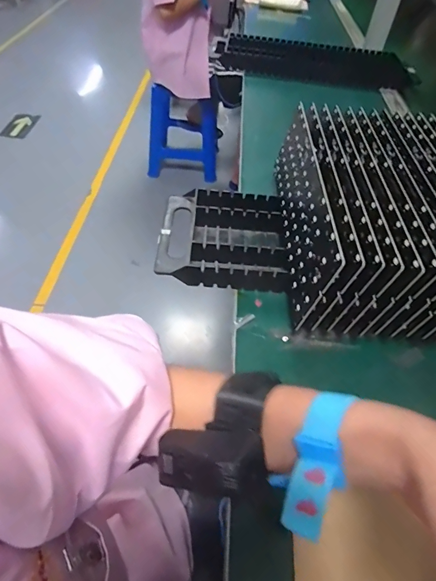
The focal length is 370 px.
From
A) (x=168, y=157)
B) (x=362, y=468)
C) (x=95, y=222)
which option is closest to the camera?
(x=362, y=468)

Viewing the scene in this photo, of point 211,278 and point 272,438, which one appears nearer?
point 272,438

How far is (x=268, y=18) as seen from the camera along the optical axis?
3.936 feet

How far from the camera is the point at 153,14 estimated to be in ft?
4.355

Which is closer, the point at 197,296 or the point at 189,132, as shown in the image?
the point at 197,296

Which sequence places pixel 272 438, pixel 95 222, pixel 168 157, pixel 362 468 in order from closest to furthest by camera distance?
pixel 362 468
pixel 272 438
pixel 95 222
pixel 168 157

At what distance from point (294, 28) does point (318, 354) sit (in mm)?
1274

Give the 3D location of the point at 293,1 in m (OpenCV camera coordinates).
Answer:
(0.238, -0.916, 1.168)

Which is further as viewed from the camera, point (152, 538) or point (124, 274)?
point (124, 274)

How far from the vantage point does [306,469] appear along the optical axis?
7.71 inches

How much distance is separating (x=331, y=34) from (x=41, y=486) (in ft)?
4.870

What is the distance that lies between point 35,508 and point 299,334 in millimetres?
274

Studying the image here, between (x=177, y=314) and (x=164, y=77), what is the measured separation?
37.69 inches

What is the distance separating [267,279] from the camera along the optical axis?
0.408 m

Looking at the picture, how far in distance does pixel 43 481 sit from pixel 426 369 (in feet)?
1.110

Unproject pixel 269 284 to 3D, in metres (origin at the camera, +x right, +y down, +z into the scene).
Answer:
(0.057, -0.006, 0.410)

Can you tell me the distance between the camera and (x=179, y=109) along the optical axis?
7.477ft

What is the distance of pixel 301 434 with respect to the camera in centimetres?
20.3

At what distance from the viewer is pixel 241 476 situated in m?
0.272

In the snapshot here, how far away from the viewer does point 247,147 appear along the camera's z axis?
0.902 metres

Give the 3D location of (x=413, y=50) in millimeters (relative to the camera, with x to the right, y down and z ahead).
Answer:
(1163, -1430, 2200)

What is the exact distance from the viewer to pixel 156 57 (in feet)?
4.636

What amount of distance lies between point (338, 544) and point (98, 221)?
146.5cm
